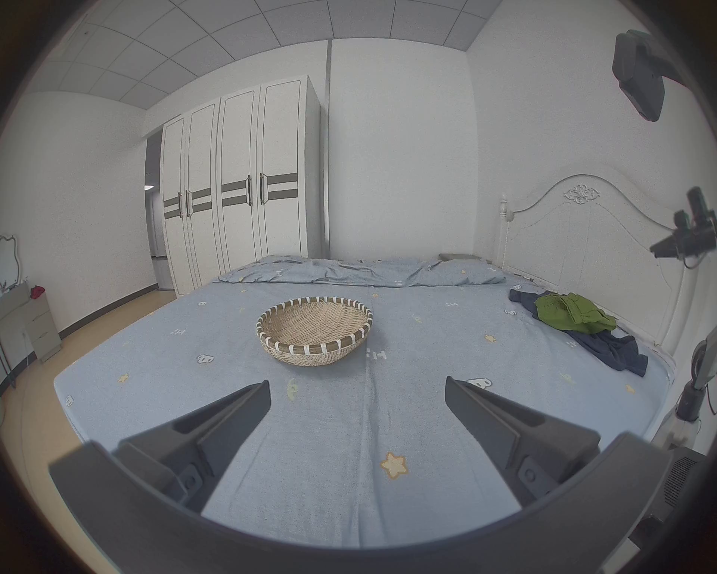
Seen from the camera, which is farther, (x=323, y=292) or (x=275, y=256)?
(x=275, y=256)

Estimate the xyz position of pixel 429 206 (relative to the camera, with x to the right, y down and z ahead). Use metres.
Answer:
(0.708, -0.801, 1.787)

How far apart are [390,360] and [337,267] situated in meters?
0.67

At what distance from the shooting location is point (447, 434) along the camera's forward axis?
232 millimetres

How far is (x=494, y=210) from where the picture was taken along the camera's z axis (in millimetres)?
1417

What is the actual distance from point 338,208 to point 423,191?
0.85m

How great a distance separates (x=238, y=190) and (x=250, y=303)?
113.1 cm

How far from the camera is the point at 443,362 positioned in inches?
15.57

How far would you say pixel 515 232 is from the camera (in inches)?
44.48

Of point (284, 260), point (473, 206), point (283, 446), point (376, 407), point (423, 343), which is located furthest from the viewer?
point (473, 206)

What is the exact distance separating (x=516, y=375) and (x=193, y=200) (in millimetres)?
2249

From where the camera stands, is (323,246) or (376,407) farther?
(323,246)

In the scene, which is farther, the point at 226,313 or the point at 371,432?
the point at 226,313

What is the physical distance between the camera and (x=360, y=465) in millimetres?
197

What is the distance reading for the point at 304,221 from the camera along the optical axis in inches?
53.78

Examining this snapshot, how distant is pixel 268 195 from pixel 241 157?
1.353 ft

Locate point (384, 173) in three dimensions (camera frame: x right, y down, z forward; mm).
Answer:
(254, -1095, 1708)

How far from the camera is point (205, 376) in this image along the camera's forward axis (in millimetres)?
323

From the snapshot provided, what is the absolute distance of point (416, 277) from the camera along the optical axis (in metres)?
0.93

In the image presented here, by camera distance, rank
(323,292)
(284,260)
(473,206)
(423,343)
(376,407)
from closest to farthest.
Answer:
(376,407)
(423,343)
(323,292)
(284,260)
(473,206)

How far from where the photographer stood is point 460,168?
5.376 ft

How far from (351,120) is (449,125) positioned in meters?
0.98

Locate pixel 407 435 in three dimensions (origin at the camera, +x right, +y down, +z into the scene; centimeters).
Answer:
(7.3, 22.0, 24.1)
